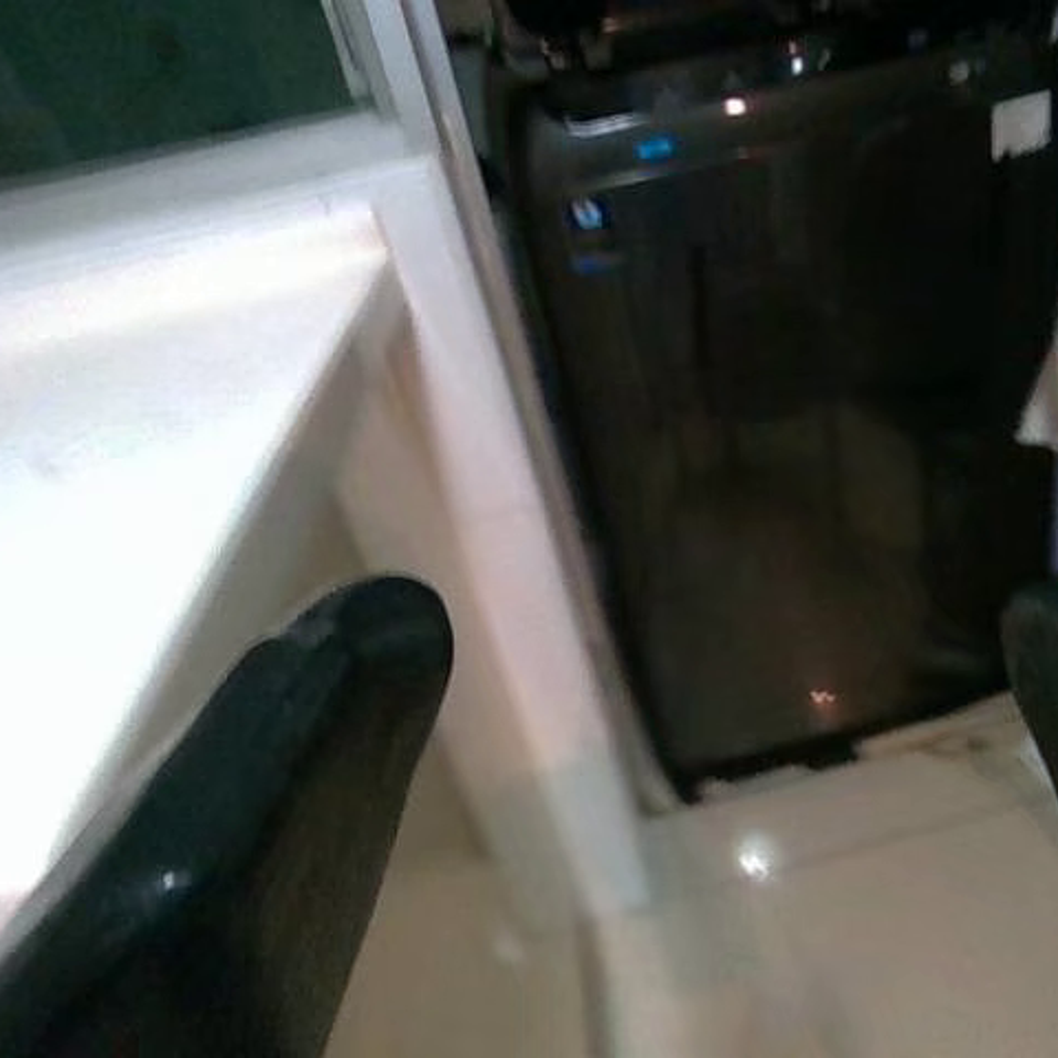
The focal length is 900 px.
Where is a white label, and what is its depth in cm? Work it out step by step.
Location: (1019, 120)
Edges: (992, 125), (1050, 125)
Apparent size = 1050 − 992 = 58 px
True size ≈ 5.3 cm
Depth = focal length × true size ÷ apparent size = 900 × 5.3 ÷ 58 = 82.2 cm
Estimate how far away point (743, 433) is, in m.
0.91
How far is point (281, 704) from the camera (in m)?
0.07
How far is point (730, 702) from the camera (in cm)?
111.4
